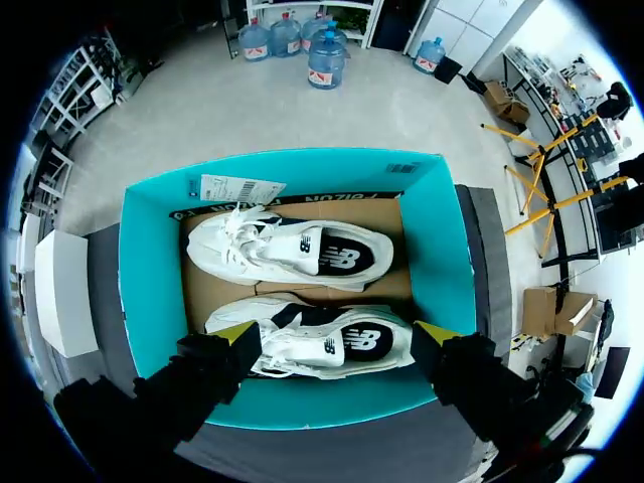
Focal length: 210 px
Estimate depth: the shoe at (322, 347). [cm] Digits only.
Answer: 22.3
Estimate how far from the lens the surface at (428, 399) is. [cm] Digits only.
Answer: 17.1
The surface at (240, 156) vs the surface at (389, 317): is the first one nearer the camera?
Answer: Yes.
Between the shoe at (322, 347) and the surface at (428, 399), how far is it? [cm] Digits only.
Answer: 13.7
